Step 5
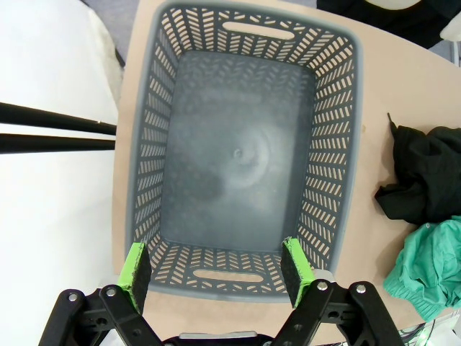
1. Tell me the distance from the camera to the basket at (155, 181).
0.320 m.
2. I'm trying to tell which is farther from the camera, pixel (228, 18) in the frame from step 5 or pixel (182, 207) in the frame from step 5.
Pixel (182, 207) in the frame from step 5.
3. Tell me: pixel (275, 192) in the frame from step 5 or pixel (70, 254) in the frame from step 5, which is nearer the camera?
Pixel (275, 192) in the frame from step 5.
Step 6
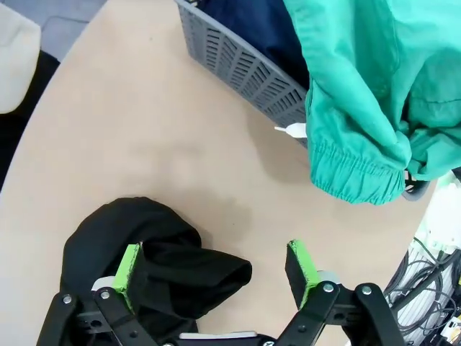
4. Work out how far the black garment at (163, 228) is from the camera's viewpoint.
0.257 m.
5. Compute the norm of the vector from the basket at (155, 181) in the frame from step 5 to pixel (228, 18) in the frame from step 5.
0.213 m.
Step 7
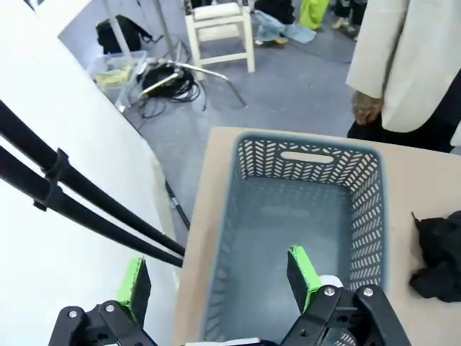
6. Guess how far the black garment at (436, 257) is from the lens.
0.338 m.
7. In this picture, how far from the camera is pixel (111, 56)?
1.930 m.
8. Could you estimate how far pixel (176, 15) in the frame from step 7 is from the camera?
2.287 m.
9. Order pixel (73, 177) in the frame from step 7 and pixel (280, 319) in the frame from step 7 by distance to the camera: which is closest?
Pixel (73, 177) in the frame from step 7.
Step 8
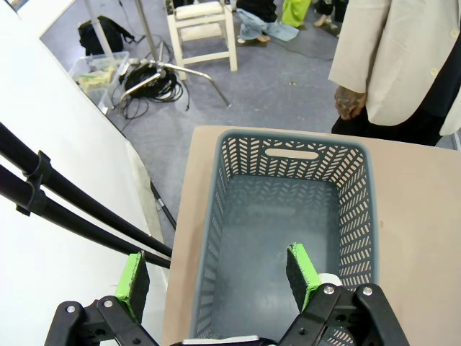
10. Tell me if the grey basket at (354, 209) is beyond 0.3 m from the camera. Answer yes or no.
Yes.
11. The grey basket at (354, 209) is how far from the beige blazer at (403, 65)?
0.389 m.
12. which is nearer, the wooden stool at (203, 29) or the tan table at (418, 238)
The tan table.
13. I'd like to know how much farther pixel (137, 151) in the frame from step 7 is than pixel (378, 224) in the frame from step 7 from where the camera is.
1.066 m.
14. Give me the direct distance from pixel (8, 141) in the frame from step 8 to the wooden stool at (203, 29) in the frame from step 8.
1.924 m.
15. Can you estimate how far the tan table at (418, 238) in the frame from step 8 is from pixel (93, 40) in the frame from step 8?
2.337 m.
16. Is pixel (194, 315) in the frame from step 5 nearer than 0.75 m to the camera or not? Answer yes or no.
Yes.
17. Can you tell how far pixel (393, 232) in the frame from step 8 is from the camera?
0.421 m.
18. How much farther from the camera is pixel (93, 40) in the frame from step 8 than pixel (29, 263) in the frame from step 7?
1.314 m.
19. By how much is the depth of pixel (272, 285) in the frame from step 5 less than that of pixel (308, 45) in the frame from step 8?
1.649 m.
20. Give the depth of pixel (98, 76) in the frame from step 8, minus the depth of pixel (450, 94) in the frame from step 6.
1.548 m.
